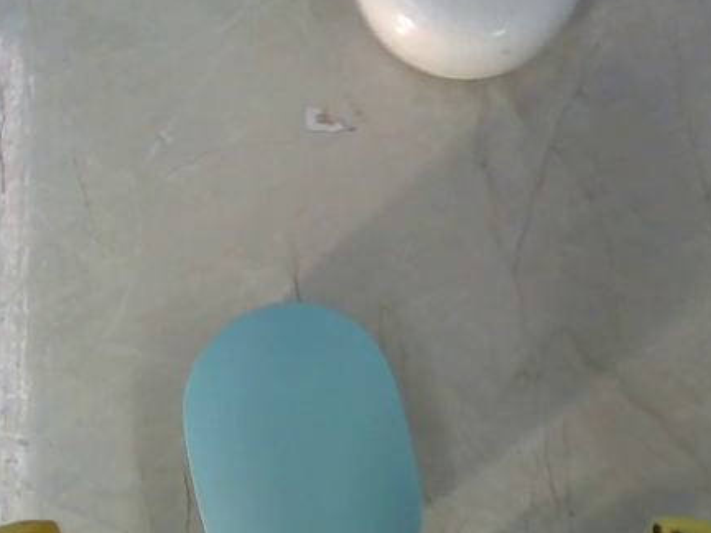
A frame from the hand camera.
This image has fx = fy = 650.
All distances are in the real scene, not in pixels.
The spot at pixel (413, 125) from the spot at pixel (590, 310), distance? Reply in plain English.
Best guess: 5.8cm.
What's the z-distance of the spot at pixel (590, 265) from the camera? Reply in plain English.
About 15.0cm.
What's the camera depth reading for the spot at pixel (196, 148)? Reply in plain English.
Looks like 14.4cm.
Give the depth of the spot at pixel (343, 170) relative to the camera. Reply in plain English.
Around 14.7cm.
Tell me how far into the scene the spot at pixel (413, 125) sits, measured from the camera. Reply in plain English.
About 14.9cm from the camera.
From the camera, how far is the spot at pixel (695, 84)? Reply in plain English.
About 15.8cm.
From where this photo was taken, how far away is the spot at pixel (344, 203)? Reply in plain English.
Around 14.6cm.
